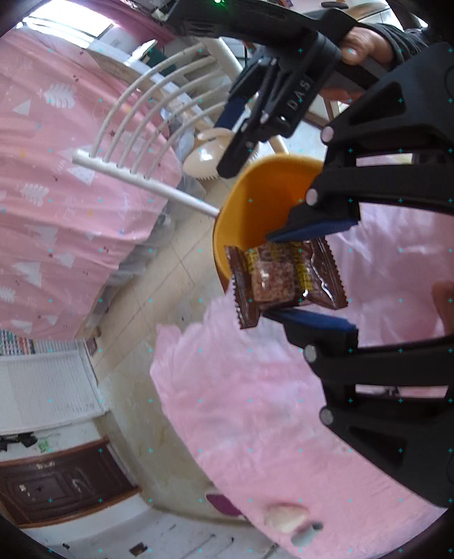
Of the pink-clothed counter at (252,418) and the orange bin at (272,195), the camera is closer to the pink-clothed counter.
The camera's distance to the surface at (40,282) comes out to 1.01 m.
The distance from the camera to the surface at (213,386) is 0.20 m.
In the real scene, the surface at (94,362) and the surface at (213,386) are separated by 2.30 m, point to point.
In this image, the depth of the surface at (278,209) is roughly 0.42 m.
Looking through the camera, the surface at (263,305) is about 0.11 m away.
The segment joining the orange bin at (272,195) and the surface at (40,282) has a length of 1.41 m.
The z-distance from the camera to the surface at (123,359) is 1.57 m.
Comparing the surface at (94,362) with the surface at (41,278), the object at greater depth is the surface at (94,362).
